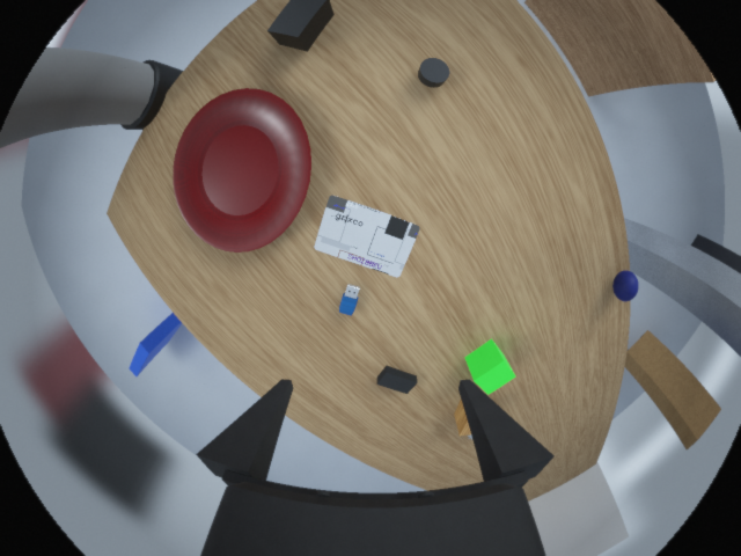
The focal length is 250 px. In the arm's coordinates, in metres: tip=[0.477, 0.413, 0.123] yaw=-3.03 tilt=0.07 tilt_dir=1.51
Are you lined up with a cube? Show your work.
Cube: at (489, 367)
Going straight down, the gripper lands at: (377, 288)
Error right in the image ≈ 0.124 m
Error up in the image ≈ -0.080 m
Image right, in the arm's axes = (cos(yaw), sin(yaw)) = (cos(-3.03), sin(-3.03)) = (-0.994, -0.111)
Image up, in the arm's axes = (-sin(yaw), cos(yaw)) = (0.111, -0.994)
Move = error right × image right + error up × image up = 0.124 × (-0.994, -0.111) + (-0.080) × (0.111, -0.994) = (-0.132, 0.066) m
Target = tip + move = (0.477, 0.413) + (-0.132, 0.066) = (0.345, 0.479) m
Length of the move = √((-0.132)² + 0.066²) = 0.148 m
Lined up (within 0.02 m)? 0.148 ≥ 0.02, so no
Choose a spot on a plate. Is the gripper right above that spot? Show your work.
Plate: at (242, 169)
Going straight down, the gripper lands at: (377, 288)
Error right in the image ≈ -0.125 m
Error up in the image ≈ 0.124 m
Image right, in the arm's axes = (cos(yaw), sin(yaw)) = (cos(-3.03), sin(-3.03)) = (-0.994, -0.111)
Image up, in the arm's axes = (-sin(yaw), cos(yaw)) = (0.111, -0.994)
Move = error right × image right + error up × image up = -0.125 × (-0.994, -0.111) + 0.124 × (0.111, -0.994) = (0.138, -0.109) m
Target = tip + move = (0.477, 0.413) + (0.138, -0.109) = (0.615, 0.304) m
Length of the move = √(0.138² + (-0.109)²) = 0.176 m
Lined up (within 0.02 m)? 0.176 ≥ 0.02, so no
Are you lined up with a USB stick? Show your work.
USB stick: at (349, 300)
Going straight down, the gripper lands at: (377, 288)
Error right in the image ≈ -0.028 m
Error up in the image ≈ -0.008 m
Image right, in the arm's axes = (cos(yaw), sin(yaw)) = (cos(-3.03), sin(-3.03)) = (-0.994, -0.111)
Image up, in the arm's axes = (-sin(yaw), cos(yaw)) = (0.111, -0.994)
Move = error right × image right + error up × image up = -0.028 × (-0.994, -0.111) + (-0.008) × (0.111, -0.994) = (0.027, 0.011) m
Target = tip + move = (0.477, 0.413) + (0.027, 0.011) = (0.504, 0.424) m
Length of the move = √(0.027² + 0.011²) = 0.029 m
Lined up (within 0.02 m)? 0.029 ≥ 0.02, so no
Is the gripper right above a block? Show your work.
Block: at (396, 380)
Going straight down, the gripper lands at: (377, 288)
Error right in the image ≈ 0.023 m
Error up in the image ≈ -0.117 m
Image right, in the arm's axes = (cos(yaw), sin(yaw)) = (cos(-3.03), sin(-3.03)) = (-0.994, -0.111)
Image up, in the arm's axes = (-sin(yaw), cos(yaw)) = (0.111, -0.994)
Move = error right × image right + error up × image up = 0.023 × (-0.994, -0.111) + (-0.117) × (0.111, -0.994) = (-0.036, 0.114) m
Target = tip + move = (0.477, 0.413) + (-0.036, 0.114) = (0.441, 0.527) m
Length of the move = √((-0.036)² + 0.114²) = 0.120 m
Lined up (within 0.02 m)? 0.120 ≥ 0.02, so no
